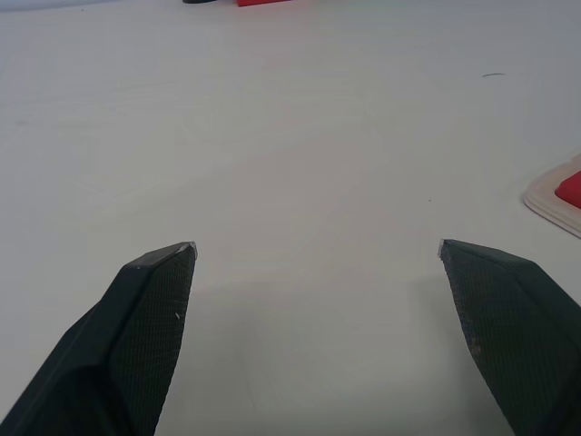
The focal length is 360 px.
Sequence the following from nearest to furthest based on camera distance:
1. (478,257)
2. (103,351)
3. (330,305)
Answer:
(103,351) < (478,257) < (330,305)

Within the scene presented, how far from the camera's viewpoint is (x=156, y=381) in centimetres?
7.1

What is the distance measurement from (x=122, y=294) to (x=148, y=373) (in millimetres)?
16

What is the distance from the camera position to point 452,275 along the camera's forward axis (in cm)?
9.5

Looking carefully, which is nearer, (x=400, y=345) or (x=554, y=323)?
(x=554, y=323)

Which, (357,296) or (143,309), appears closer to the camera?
(143,309)

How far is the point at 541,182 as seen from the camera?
156 millimetres

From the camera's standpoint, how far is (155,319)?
74 millimetres

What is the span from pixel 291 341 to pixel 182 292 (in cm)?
3.5

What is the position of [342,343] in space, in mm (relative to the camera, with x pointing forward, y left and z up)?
(104, -15, -36)

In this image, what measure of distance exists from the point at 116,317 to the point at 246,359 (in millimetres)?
45

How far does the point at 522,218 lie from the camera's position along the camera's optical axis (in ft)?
0.472

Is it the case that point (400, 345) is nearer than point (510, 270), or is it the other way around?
point (510, 270)

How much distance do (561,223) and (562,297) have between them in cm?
9.6

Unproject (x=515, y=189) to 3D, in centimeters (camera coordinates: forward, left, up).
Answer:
(15.6, -9.9, 1.3)

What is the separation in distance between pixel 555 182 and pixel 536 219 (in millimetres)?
24

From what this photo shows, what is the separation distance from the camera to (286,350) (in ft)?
0.333

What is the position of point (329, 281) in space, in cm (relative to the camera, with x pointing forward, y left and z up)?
(11.9, -1.3, -2.1)

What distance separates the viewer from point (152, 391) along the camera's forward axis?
0.225ft

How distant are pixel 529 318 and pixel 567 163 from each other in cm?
13.5

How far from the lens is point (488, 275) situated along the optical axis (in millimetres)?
78

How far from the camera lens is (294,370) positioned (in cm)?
9.9

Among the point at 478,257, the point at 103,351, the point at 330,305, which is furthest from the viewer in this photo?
the point at 330,305
